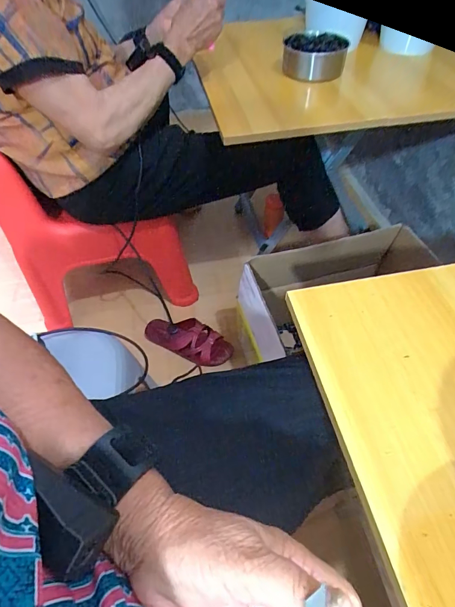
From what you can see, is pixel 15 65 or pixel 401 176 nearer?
pixel 15 65

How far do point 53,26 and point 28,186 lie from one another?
30.3 cm

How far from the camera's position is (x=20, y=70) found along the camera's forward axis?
500 millimetres

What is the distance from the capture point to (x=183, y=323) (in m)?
0.965

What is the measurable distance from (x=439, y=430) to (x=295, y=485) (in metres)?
0.131

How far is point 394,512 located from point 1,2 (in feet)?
2.173

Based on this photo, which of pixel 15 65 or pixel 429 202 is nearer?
pixel 15 65

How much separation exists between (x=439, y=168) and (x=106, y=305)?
961mm

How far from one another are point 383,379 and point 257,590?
21.8cm

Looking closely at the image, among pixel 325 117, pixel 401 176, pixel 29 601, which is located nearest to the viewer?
pixel 29 601

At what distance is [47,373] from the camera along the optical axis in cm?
25.4

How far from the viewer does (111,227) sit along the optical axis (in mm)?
786

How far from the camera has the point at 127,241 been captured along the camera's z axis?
784mm

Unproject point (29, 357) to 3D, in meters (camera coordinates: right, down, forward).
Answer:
(-0.138, 0.038, 0.259)

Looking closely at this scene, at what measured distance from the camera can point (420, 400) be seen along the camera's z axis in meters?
0.332

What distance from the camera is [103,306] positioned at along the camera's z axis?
1032mm

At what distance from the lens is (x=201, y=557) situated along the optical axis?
0.625 ft

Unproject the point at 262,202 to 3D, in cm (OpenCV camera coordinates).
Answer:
(12.1, -34.8, 127.1)

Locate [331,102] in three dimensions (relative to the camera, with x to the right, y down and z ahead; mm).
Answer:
(235, -451, 833)

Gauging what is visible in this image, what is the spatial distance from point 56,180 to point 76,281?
1.672 ft

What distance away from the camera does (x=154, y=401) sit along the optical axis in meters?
0.354

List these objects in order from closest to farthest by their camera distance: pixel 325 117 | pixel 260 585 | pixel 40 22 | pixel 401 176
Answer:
pixel 260 585
pixel 40 22
pixel 325 117
pixel 401 176

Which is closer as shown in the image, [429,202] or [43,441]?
[43,441]
